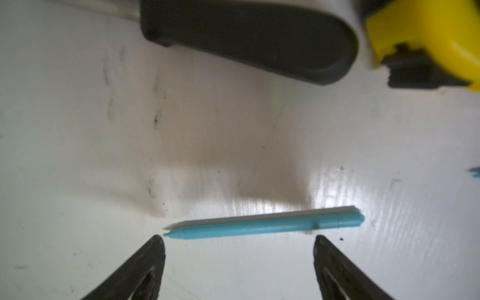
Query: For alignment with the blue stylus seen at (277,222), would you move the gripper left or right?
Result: right
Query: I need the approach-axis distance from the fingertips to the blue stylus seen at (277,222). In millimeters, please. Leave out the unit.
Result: 9
